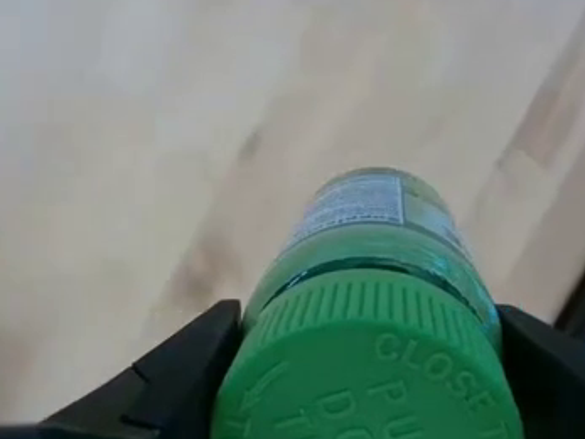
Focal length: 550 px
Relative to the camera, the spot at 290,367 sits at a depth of 7.1cm.
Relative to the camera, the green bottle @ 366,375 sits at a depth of 7.0cm.
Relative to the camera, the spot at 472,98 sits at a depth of 33.6cm.
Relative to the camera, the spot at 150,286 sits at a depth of 32.3cm.
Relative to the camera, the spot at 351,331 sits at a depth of 7.0cm.
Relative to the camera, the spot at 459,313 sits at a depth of 7.7cm.
